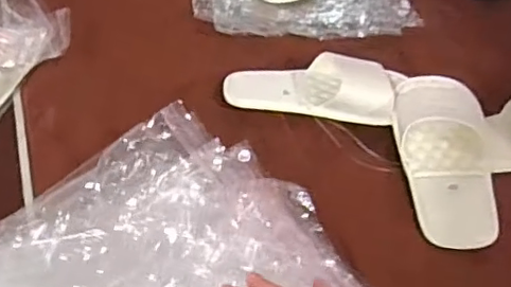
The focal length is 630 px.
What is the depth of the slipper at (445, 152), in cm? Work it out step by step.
Edge pixels: (434, 76), (454, 250)
Physical size parallel to the image plane: about 19.4 cm
Size in the image = sqrt((454 - 434)^2 + (250 - 76)^2) = 175 px
Distance from the camera = focal length * physical size / size in the image = 630 * 19.4 / 175 = 69.8 cm
